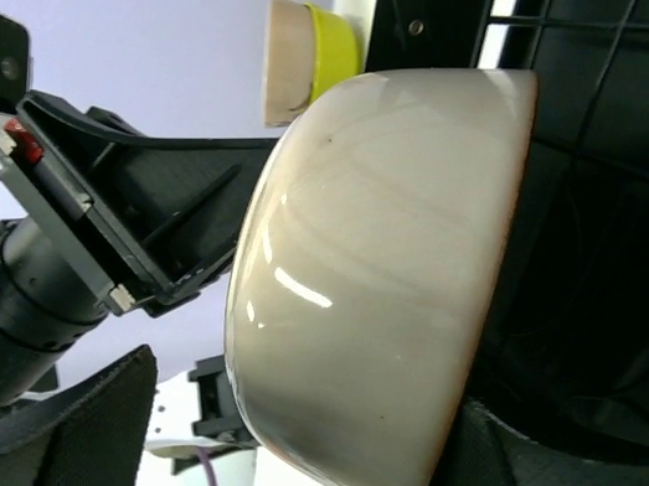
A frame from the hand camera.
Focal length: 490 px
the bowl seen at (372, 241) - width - 2 inches.
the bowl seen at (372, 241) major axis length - 4 inches.
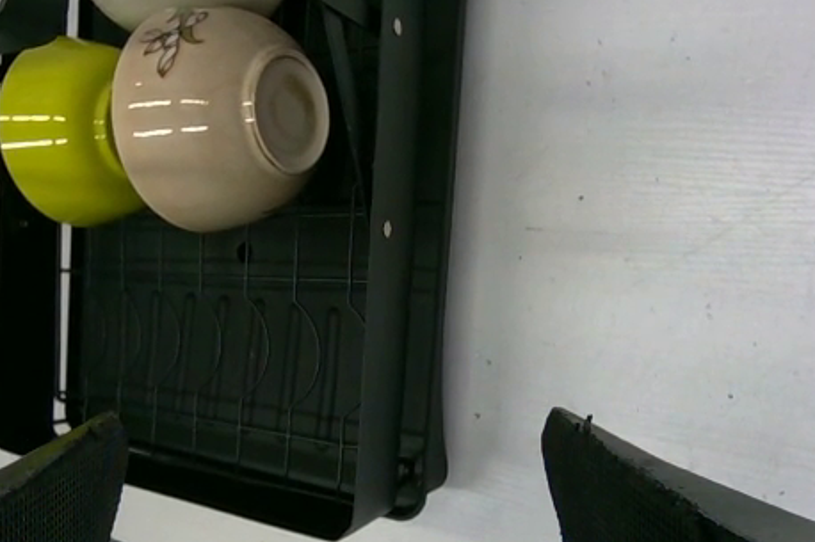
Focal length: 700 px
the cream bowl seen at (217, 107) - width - 4 inches.
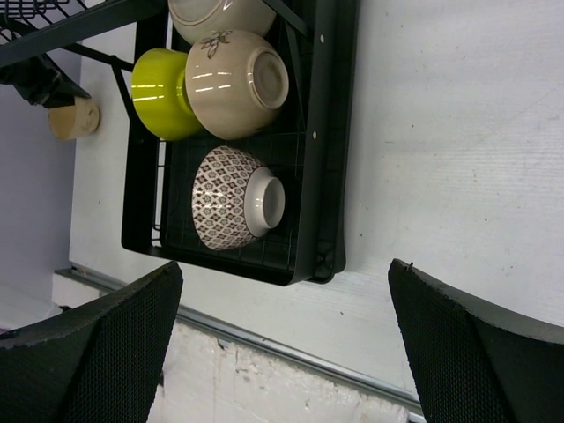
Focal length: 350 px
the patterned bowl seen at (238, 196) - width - 4 inches.
